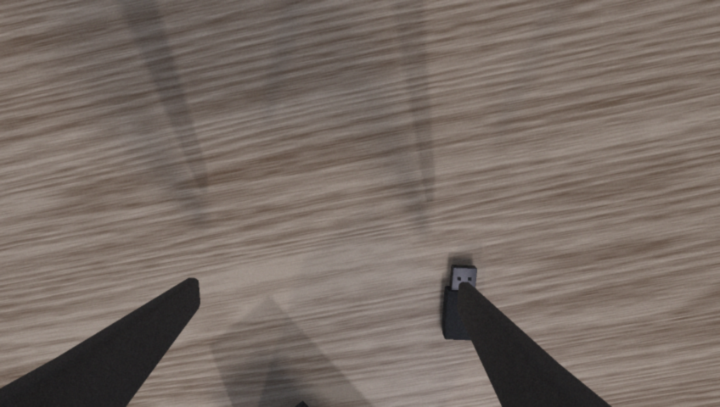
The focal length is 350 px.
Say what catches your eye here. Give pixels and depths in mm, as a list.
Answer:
- plug [450, 300]: 173 mm

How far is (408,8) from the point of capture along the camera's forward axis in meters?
0.157

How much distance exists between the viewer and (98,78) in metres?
0.163

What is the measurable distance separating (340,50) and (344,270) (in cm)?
10.7

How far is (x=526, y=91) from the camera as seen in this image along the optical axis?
16.3 centimetres

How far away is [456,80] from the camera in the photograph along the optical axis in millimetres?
162

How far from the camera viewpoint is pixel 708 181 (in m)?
0.169

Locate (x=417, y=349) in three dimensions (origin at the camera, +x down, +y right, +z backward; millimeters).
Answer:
(78, 31, -186)

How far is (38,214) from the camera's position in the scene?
0.575ft

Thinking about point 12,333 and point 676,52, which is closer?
point 676,52

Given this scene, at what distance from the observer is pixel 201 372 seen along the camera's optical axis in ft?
0.623

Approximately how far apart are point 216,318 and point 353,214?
0.092 m

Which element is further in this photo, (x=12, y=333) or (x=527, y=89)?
(x=12, y=333)

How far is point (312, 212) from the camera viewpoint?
174 mm

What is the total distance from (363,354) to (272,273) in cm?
6.6

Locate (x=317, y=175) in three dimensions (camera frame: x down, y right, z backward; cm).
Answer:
(-1.4, -2.1, -17.0)

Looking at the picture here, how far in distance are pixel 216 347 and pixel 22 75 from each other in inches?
6.36
